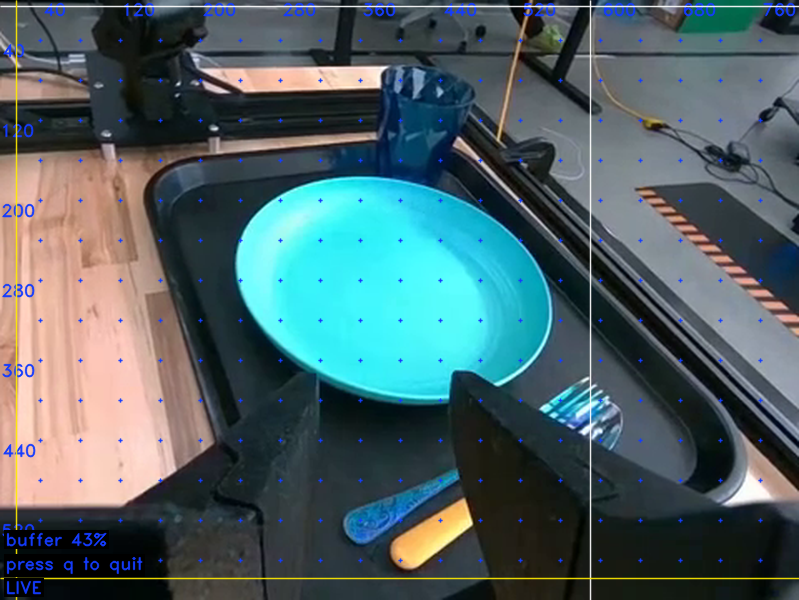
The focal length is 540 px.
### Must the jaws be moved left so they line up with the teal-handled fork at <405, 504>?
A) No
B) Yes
A)

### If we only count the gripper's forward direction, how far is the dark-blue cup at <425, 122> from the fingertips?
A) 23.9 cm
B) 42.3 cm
B)

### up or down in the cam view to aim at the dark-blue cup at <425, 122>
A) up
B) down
A)

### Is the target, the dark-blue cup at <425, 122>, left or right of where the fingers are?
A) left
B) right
B)

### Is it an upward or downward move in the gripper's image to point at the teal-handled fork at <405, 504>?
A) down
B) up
A)

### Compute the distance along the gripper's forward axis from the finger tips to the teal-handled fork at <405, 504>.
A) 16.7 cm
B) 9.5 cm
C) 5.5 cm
A)

